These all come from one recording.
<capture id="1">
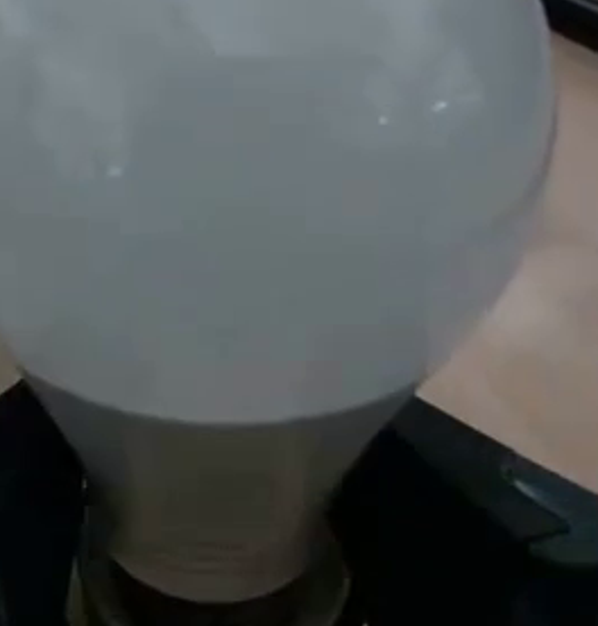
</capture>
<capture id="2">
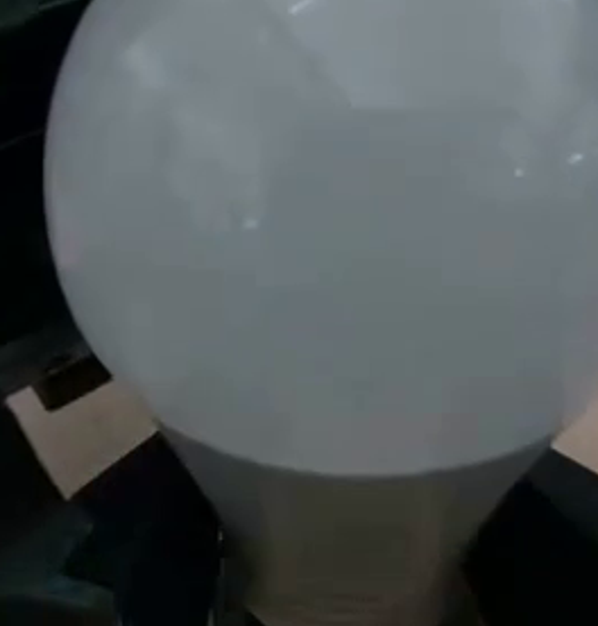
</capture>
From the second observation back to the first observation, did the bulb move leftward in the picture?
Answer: yes
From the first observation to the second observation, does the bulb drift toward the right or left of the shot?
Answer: right
